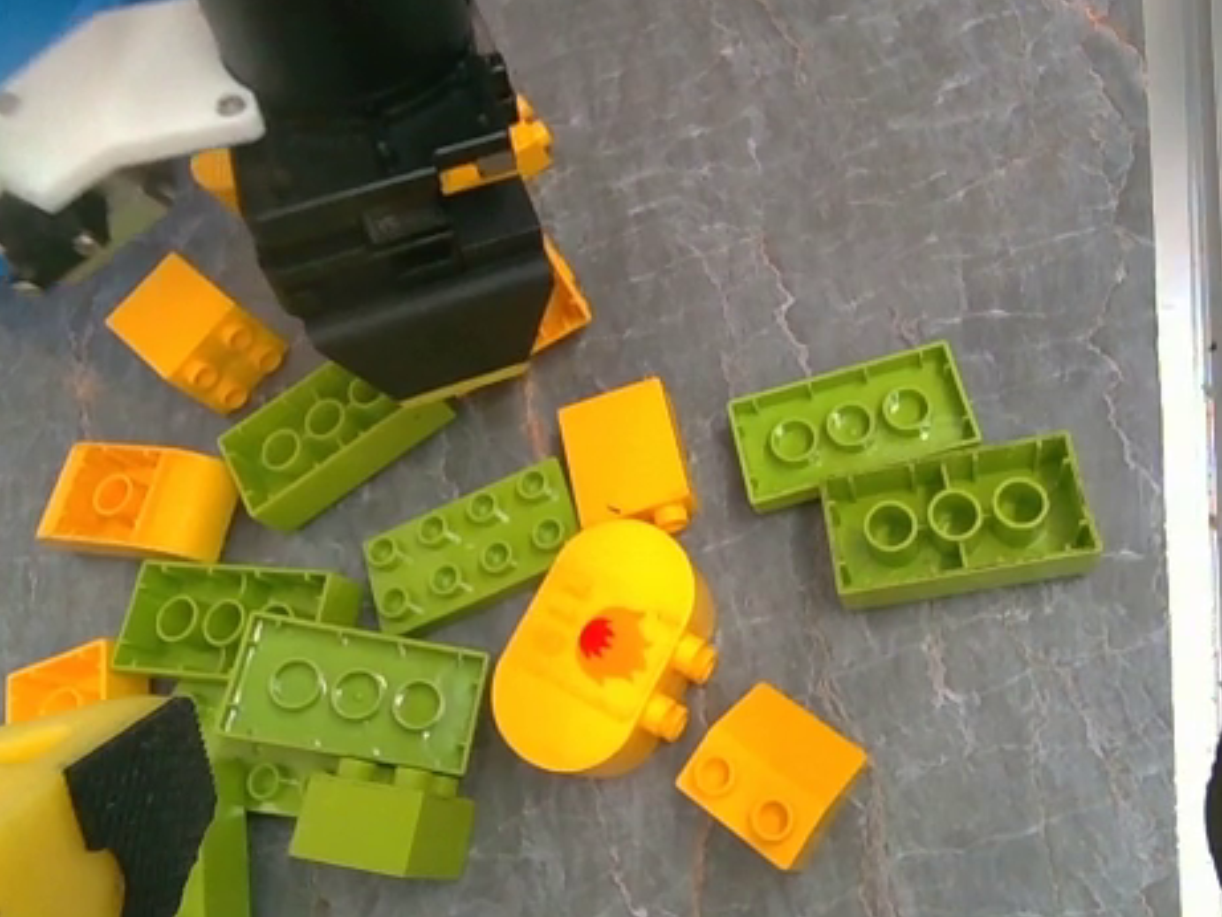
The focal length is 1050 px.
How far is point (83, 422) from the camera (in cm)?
36.3
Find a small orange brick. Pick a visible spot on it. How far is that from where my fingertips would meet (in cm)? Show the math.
Where the fingertips would meet: at (708, 748), depth ≈ 9.4 cm
Small orange brick: at (772, 777), depth ≈ 23.5 cm
Forward = object depth - fingertip depth = 23.5 - 9.4 = 14.1 cm
Right of the fingertips ≈ 1.6 cm
Down from the fingertips ≈ 5.9 cm
Total distance = √(forward² + right² + down²) = √(14.1² + 1.6² + 5.9²) = 15.4 cm
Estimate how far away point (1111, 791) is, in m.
0.244
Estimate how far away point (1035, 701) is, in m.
0.256
